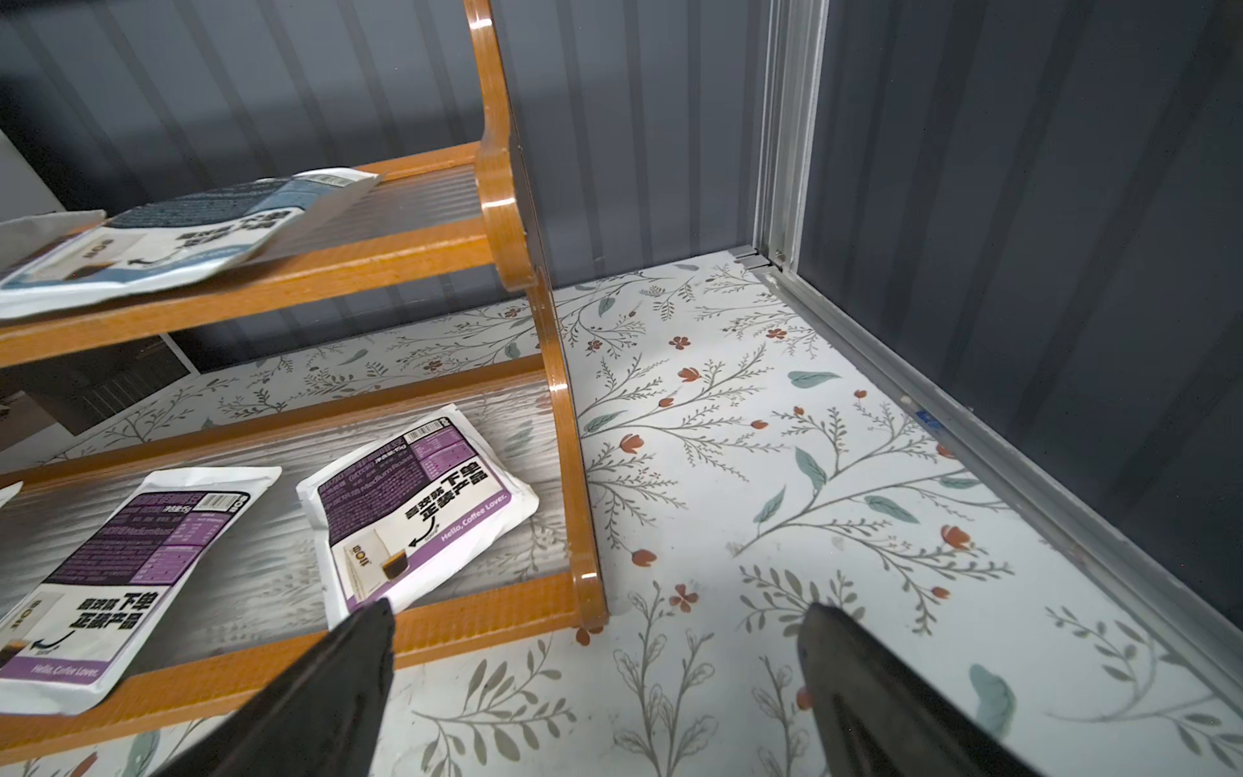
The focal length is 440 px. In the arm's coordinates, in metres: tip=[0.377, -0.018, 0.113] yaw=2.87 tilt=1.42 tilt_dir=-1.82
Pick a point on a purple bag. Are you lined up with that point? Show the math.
Purple bag: at (417, 517)
Going straight down, the gripper lands: below the picture
Offset right in the picture: about -0.103 m
Offset up in the picture: about 0.092 m
Picture right, in the arm's axes = (cos(yaw), sin(yaw)) = (cos(2.87), sin(2.87)) = (-0.963, 0.268)
Picture up, in the arm's axes = (-sin(yaw), cos(yaw)) = (-0.268, -0.963)
Move = offset right * picture right + offset up * picture up = -0.103 * (-0.963, 0.268) + 0.092 * (-0.268, -0.963) = (0.075, -0.116) m
Goal = tip + move = (0.377, -0.018) + (0.075, -0.116) = (0.452, -0.134) m
Distance to move = sqrt(0.075^2 + (-0.116)^2) = 0.138 m
Lined up (within 0.02 m)? 0.138 >= 0.02, so no
